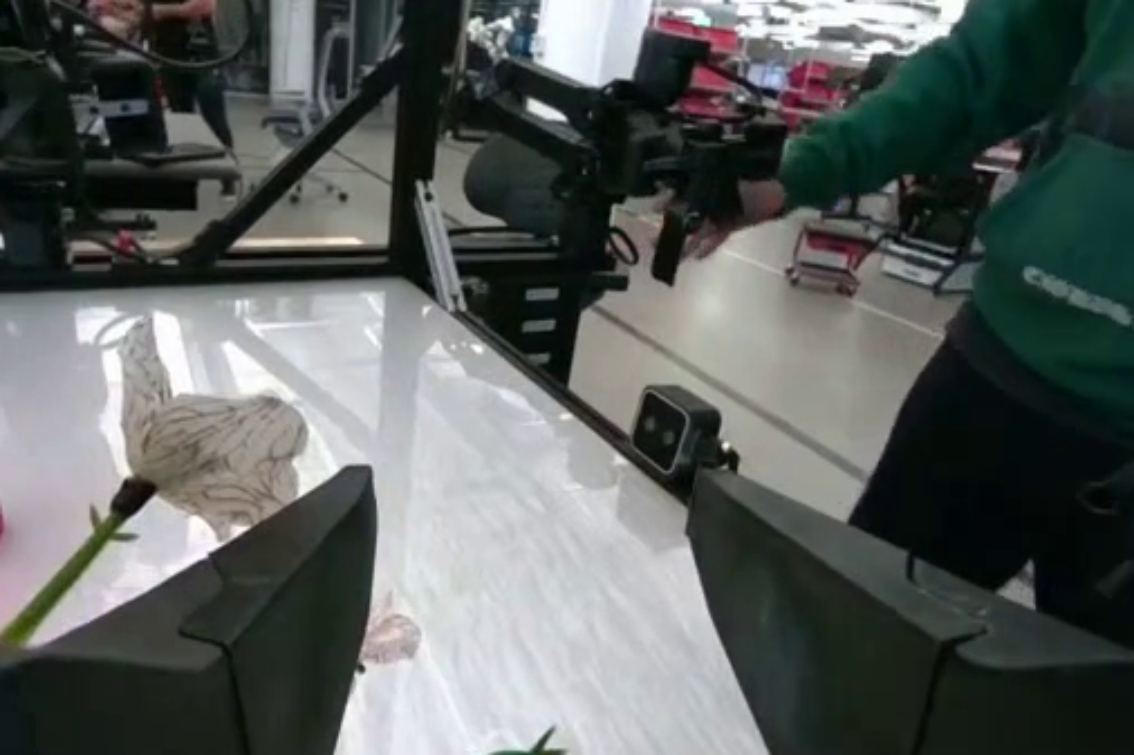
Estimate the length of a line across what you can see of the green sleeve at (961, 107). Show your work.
Real size ≈ 9.6 cm
Edge pixels: (914, 54), (993, 143)
Apparent size = √((993 - 914)² + (143 - 54)²) = 119 px
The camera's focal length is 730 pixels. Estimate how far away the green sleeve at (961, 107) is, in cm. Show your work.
Depth = focal length × real size / apparent size = 730 × 9.6 / 119 = 58.9 cm
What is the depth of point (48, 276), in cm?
66.3
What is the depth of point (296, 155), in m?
0.732
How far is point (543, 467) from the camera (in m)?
0.474
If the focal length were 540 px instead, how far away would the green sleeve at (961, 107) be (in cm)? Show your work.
Depth = focal length × real size / apparent size = 540 × 9.6 / 119 = 43.6 cm
